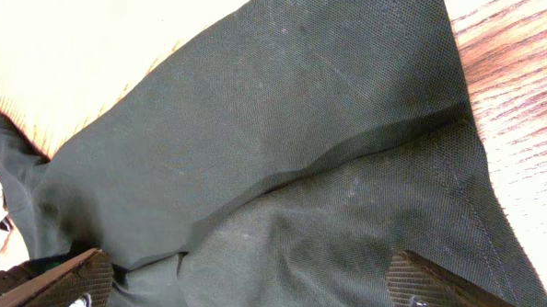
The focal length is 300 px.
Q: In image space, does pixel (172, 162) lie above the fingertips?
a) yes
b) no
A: a) yes
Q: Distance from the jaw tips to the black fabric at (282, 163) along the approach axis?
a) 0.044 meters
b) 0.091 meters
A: b) 0.091 meters
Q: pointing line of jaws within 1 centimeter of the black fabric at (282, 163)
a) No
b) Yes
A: a) No
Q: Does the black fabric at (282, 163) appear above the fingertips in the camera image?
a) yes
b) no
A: a) yes
